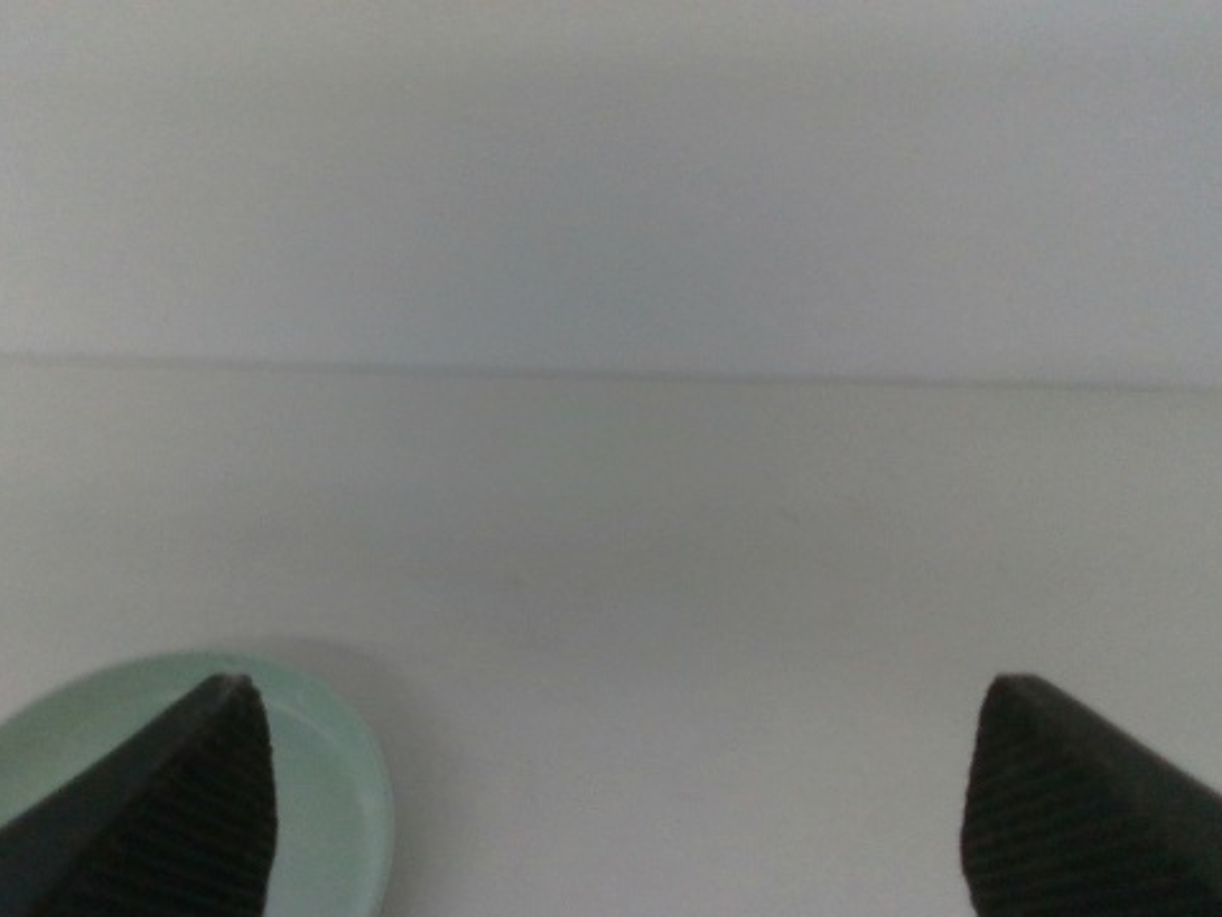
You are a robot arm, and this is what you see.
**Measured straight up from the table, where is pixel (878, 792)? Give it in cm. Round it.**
0 centimetres

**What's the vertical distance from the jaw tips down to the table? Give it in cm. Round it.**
29 centimetres

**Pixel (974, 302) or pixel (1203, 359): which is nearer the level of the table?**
pixel (1203, 359)

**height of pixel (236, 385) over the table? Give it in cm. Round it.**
0 centimetres

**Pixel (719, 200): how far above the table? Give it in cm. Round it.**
11 centimetres

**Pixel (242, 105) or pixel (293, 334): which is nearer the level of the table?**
pixel (293, 334)

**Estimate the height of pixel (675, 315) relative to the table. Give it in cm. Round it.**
4 centimetres

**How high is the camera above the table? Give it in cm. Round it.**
40 centimetres

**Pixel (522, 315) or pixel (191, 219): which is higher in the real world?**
pixel (191, 219)

